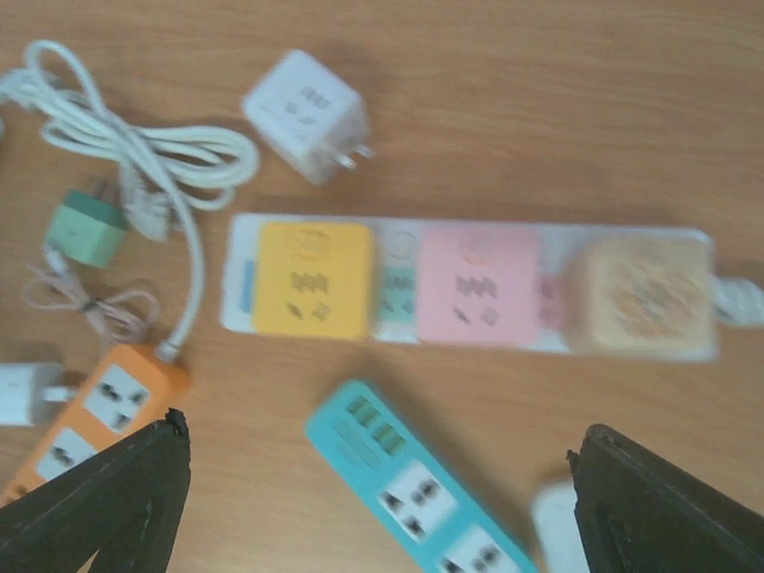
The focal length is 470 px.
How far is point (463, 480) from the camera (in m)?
0.299
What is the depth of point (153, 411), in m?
0.297
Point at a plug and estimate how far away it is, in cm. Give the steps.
Location: (303, 110)
Edges: (268, 75), (352, 156)
Size in pixels = √((352 − 268)² + (156 − 75)²) = 117 px
Actual size ≈ 7.5 cm
Distance = focal length × actual size / size in pixels = 470 × 7.5 / 117 = 30.1 cm
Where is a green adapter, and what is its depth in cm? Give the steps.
Location: (88, 227)
Edges: (74, 259), (101, 201)
Size in pixels = √((101 − 74)² + (259 − 201)²) = 64 px
Actual size ≈ 4.5 cm
Distance = focal length × actual size / size in pixels = 470 × 4.5 / 64 = 33.0 cm
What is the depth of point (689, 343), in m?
0.215
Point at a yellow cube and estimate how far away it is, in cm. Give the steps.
Location: (314, 283)
Edges: (256, 276), (371, 282)
Size in pixels = √((371 − 256)² + (282 − 276)²) = 115 px
Actual size ≈ 5.9 cm
Distance = focal length × actual size / size in pixels = 470 × 5.9 / 115 = 24.1 cm
